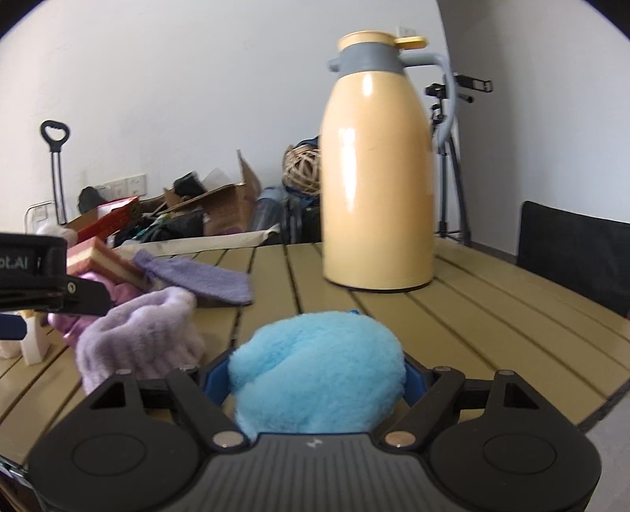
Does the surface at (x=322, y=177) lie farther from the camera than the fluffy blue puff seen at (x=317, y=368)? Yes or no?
yes

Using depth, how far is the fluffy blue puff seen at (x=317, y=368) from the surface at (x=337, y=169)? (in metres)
Straight line: 0.256m.

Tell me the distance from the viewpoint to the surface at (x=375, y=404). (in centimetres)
9.5cm, roughly.

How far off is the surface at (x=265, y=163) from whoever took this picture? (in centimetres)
It's roughly 106.5cm from the lens.

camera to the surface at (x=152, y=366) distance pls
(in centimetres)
It's about 14.4cm away.

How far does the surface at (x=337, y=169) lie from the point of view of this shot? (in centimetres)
Estimated at 30.2cm.

